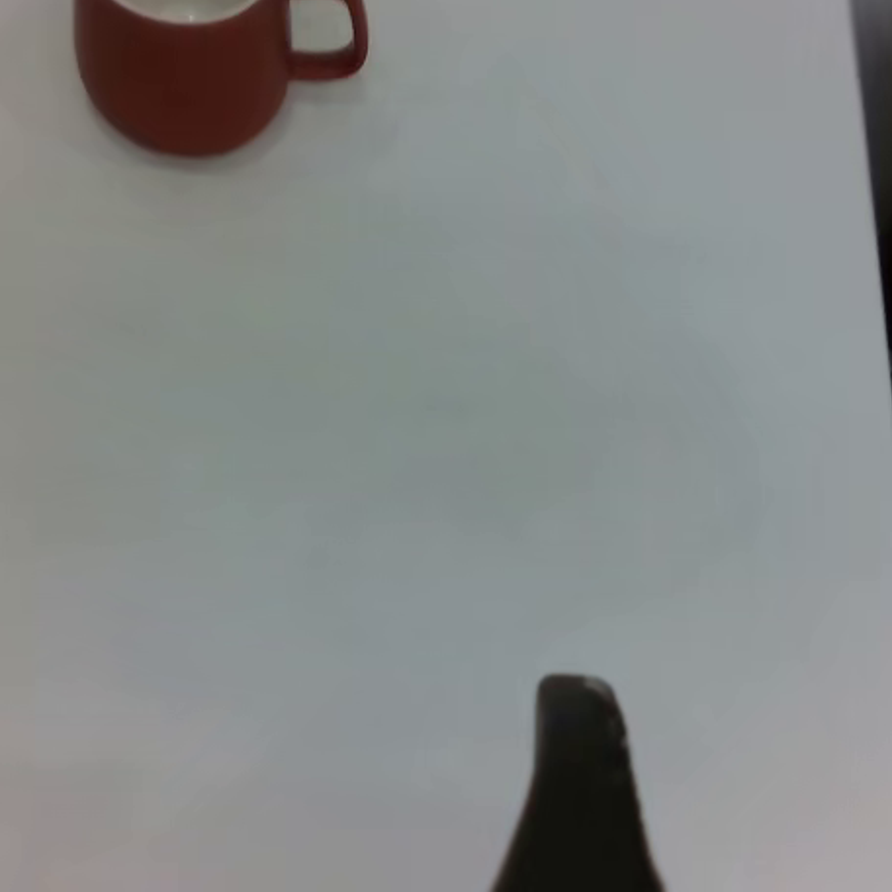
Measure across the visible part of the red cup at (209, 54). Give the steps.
Physical size ≈ 12.8 cm
Edge pixels: (77, 54), (364, 54)
Size in pixels = 364 - 77 = 287 px
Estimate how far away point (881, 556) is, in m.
0.496
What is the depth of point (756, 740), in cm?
45.9
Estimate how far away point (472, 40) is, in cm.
57.3
